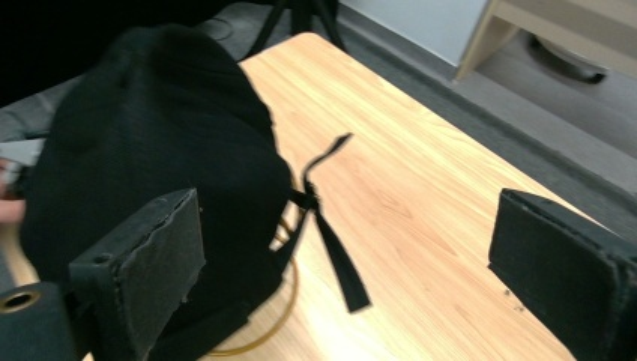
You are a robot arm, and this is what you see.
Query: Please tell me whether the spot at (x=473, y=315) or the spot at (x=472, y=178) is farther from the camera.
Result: the spot at (x=472, y=178)
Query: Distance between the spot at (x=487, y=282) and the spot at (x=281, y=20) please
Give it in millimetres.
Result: 1793 millimetres
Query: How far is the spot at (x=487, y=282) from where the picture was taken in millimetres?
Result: 397 millimetres
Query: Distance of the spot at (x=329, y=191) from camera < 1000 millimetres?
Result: yes
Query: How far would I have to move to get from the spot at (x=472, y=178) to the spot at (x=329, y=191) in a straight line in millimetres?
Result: 215 millimetres
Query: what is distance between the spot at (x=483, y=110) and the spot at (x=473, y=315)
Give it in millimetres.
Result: 1310 millimetres
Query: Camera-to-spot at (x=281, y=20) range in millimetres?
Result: 1817 millimetres
